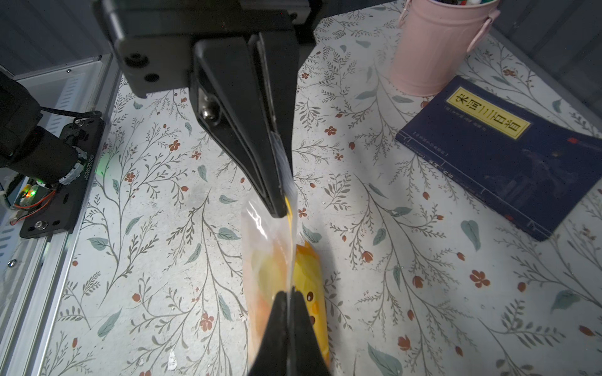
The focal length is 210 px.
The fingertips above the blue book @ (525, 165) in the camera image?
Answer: No.
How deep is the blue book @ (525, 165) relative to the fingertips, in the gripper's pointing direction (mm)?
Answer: Still 162 mm.
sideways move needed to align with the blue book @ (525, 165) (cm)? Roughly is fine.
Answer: It's 26 cm right.
